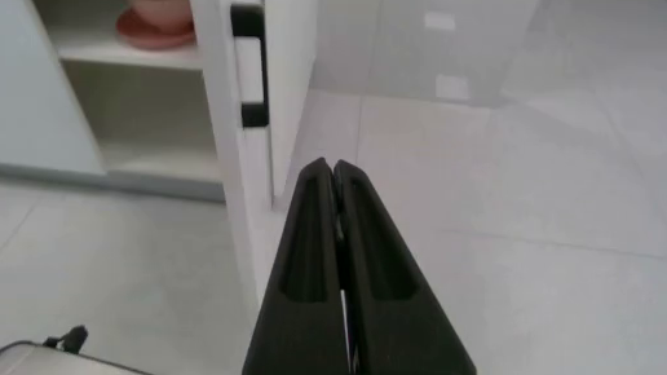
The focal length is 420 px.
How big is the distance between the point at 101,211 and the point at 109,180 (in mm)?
94

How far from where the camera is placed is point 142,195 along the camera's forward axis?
102.6 cm

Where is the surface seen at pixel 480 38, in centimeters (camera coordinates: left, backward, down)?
(-43.4, -128.7, -44.7)

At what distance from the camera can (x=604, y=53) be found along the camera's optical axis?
1.555 m

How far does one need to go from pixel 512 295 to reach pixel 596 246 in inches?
10.55

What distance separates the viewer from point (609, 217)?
1.085 meters

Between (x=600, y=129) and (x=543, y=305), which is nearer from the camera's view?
(x=543, y=305)

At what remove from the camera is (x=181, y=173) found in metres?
0.924

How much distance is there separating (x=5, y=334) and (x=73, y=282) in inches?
5.85

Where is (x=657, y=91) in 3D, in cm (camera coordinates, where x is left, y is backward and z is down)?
(-104.1, -142.5, -31.1)

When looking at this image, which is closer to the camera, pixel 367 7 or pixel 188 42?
pixel 188 42

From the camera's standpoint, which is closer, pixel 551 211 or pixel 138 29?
pixel 138 29

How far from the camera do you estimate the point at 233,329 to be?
0.833m

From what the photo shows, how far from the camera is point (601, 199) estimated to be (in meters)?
1.120

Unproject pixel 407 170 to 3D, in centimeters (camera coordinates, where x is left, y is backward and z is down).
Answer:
(-19.6, -115.5, -4.7)

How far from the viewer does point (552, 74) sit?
4.799ft

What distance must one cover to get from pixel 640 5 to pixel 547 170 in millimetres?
1153

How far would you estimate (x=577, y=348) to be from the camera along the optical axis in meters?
0.867

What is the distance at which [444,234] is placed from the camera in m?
1.021

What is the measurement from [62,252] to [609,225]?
1294 mm

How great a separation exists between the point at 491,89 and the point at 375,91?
1.246 feet
